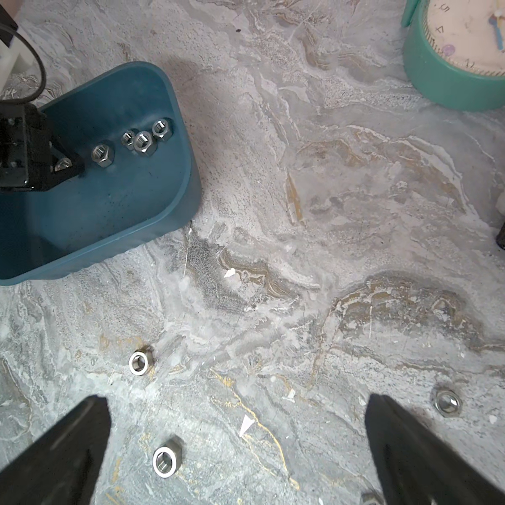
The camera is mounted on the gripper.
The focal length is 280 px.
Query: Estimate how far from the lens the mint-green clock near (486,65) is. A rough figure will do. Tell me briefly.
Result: Somewhere near 24cm.
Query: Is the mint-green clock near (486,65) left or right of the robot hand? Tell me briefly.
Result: My answer: right.
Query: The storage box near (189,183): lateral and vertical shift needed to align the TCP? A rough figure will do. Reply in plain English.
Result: Needs 5cm to the left and 2cm up to point at the storage box near (189,183).
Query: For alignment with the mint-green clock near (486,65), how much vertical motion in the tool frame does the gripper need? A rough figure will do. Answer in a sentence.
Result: You need 11cm up.
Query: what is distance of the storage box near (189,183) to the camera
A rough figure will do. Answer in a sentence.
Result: I'd say 25cm.
